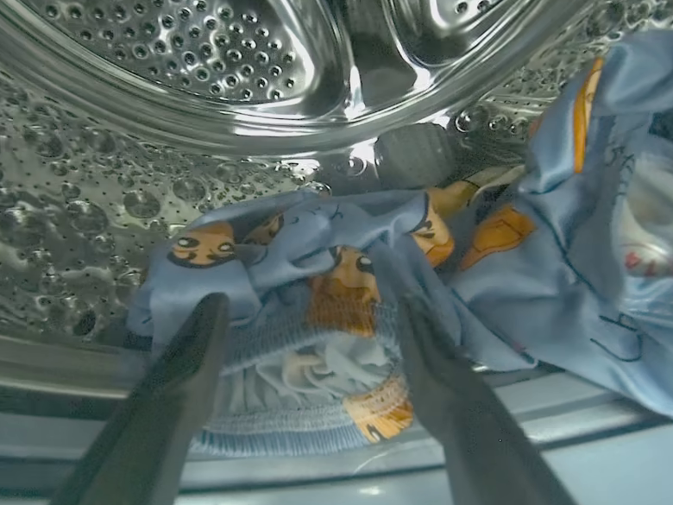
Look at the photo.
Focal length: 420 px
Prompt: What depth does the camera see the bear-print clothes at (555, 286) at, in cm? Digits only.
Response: 14.5

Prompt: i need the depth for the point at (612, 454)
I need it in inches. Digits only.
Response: 5.3

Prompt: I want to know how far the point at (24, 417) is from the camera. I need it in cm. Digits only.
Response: 13.5

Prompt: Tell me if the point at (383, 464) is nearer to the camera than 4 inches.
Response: no

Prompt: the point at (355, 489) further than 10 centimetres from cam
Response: yes

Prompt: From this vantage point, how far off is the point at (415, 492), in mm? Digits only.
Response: 153

